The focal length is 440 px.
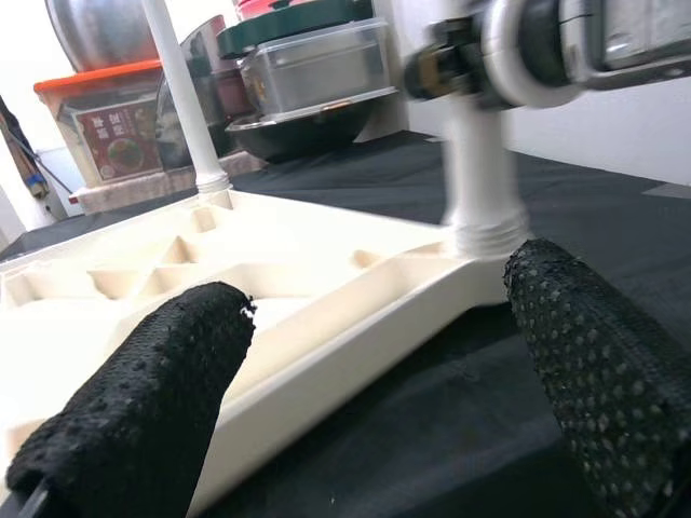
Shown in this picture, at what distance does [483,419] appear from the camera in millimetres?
201

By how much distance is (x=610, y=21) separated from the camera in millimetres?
156

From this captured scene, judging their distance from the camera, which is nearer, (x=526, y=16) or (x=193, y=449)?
(x=193, y=449)

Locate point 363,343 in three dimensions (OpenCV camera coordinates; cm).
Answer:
(0.7, 4.5, 21.9)

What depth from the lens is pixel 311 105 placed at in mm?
871

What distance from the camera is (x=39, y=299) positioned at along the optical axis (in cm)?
43.5

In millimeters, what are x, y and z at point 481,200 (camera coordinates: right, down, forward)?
(75, -31, 252)

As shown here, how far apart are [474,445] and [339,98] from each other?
0.798 metres

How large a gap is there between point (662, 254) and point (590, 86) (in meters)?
0.188

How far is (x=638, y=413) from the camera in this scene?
2.37 inches

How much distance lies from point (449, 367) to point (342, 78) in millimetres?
752

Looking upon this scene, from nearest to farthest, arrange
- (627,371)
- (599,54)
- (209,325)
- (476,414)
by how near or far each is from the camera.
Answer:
(627,371)
(209,325)
(599,54)
(476,414)

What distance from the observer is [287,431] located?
0.201 m

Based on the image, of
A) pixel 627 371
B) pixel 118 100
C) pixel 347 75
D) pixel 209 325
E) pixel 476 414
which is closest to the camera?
pixel 627 371

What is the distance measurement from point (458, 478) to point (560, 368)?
0.401ft

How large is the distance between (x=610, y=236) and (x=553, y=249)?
0.295 meters

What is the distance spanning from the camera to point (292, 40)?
2.677 feet

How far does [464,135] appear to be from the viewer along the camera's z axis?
0.793 feet

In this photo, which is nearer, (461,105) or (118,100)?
(461,105)

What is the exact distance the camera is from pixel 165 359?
0.221 ft

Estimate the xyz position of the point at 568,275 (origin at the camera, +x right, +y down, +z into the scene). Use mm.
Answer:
(40, 4, 81)

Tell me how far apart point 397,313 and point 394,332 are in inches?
0.42

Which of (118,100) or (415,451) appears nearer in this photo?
(415,451)
